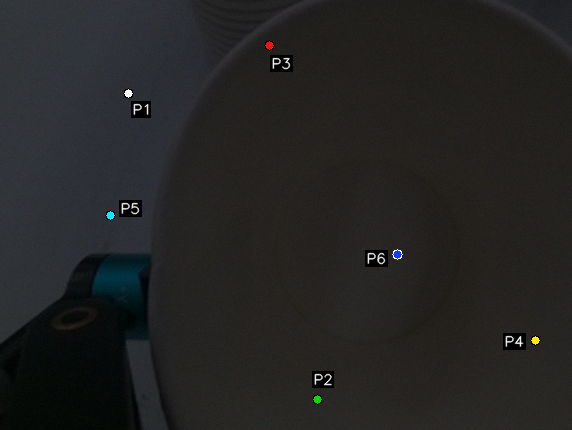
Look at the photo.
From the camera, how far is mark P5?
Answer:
Around 21.7 cm.
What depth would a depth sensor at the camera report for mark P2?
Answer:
9.4 cm from the camera.
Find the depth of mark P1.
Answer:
It's 24.7 cm away.
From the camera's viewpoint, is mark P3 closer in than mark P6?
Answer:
Yes
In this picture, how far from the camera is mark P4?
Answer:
Estimated at 8.2 cm.
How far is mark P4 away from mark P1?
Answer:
approx 22.7 cm
